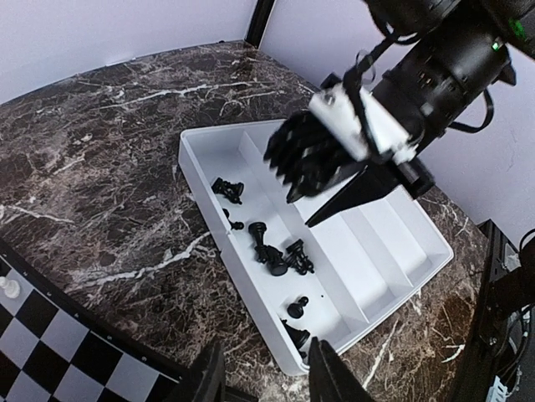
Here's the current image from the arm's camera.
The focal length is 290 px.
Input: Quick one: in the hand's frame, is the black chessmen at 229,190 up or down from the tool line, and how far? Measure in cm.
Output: Down 2.9 centimeters
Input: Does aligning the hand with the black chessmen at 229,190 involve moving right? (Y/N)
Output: N
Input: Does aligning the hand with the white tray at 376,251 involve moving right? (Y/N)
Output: Y
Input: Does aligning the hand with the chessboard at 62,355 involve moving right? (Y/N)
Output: N
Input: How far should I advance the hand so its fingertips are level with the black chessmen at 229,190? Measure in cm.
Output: About 23.0 centimeters
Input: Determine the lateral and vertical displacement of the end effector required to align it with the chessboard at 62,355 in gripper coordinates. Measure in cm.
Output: Left 15.4 centimeters, then down 8.5 centimeters
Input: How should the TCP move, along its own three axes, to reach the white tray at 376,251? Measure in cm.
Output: Right 13.1 centimeters, then down 9.2 centimeters, then forward 20.0 centimeters
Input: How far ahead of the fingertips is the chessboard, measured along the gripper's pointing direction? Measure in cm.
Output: About 3.6 centimeters
